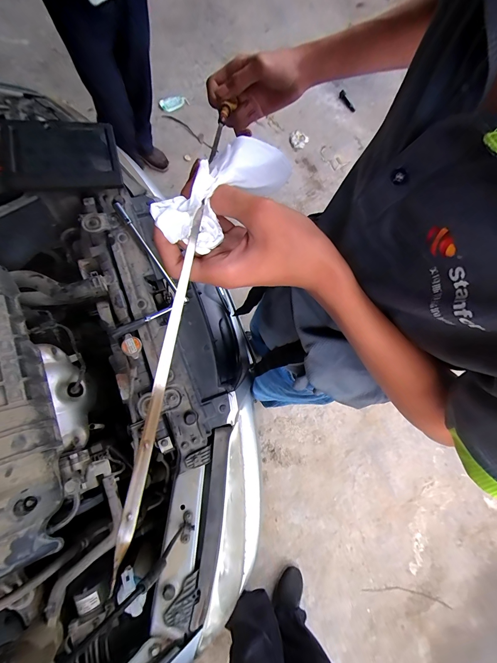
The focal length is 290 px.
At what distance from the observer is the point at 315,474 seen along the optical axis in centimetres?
130.8

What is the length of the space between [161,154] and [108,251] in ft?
3.951

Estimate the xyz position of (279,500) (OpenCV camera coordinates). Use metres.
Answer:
(0.133, 0.738, 1.261)

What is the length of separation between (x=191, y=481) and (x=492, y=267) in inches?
25.56

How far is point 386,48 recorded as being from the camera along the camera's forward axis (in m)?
0.366

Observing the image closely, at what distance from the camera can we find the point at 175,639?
0.546m

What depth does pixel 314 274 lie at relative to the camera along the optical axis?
21.7 cm

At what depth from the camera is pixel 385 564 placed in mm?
1242

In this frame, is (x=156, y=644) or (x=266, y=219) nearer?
(x=266, y=219)

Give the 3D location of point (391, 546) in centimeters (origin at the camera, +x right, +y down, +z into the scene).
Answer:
(62.2, 93.7, 126.1)

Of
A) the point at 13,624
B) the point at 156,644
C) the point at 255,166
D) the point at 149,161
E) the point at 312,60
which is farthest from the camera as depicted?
the point at 149,161

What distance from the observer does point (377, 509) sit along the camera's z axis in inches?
50.81

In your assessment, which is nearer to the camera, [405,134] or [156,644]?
[405,134]

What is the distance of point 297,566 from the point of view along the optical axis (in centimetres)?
120.1

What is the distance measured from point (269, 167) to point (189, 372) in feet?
1.895

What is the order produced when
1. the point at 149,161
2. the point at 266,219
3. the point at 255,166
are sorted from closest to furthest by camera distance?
1. the point at 266,219
2. the point at 255,166
3. the point at 149,161

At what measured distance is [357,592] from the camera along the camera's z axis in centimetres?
121.5

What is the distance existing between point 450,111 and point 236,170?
136 millimetres

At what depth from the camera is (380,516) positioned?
1.282 meters

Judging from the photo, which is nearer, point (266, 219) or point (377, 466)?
point (266, 219)

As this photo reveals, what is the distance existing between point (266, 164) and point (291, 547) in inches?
57.26

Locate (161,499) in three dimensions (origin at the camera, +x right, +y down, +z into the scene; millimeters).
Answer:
(-228, 438, 754)

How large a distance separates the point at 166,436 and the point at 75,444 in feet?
0.769
